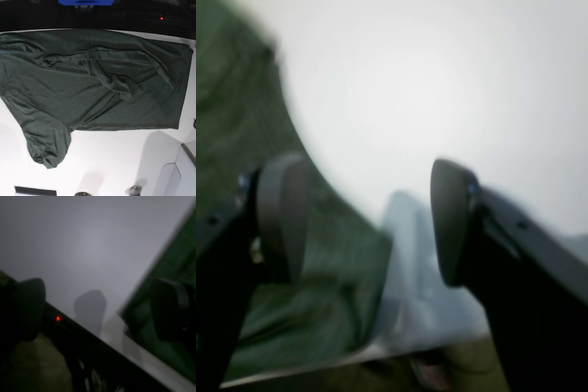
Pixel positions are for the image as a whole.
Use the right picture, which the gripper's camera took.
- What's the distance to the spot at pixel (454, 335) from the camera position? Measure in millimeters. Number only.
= 172
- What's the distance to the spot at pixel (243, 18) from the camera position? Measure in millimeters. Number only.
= 193
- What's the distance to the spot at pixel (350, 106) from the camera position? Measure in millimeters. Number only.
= 178
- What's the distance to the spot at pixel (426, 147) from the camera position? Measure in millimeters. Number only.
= 165
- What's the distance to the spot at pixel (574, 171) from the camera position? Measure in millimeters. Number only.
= 144
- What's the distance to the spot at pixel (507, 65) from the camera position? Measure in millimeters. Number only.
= 148
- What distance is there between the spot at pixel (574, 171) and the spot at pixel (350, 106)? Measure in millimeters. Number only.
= 121
